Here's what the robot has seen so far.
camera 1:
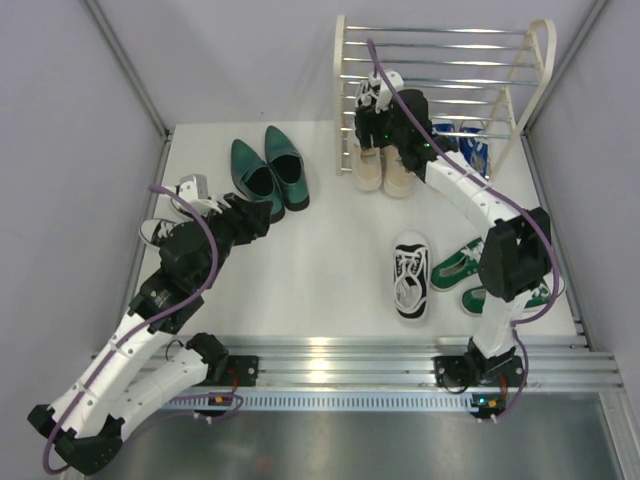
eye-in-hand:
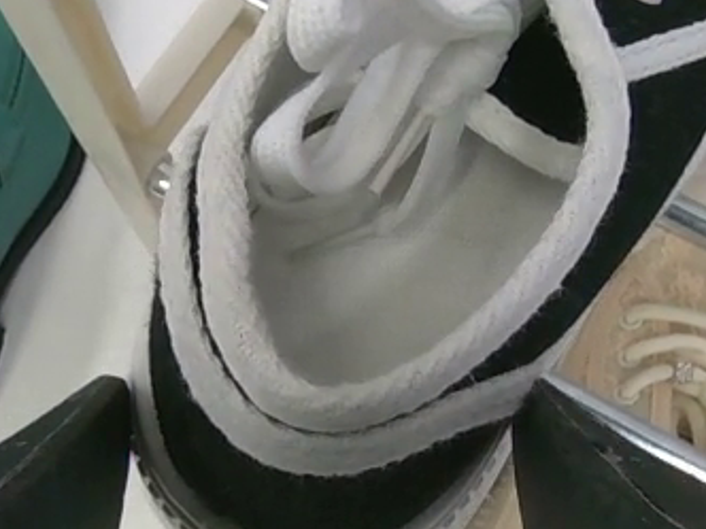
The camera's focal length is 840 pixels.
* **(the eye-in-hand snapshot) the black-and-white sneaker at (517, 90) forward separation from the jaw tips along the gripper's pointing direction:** 25 millimetres.
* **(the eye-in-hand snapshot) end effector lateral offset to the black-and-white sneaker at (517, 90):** 30 millimetres to the right.
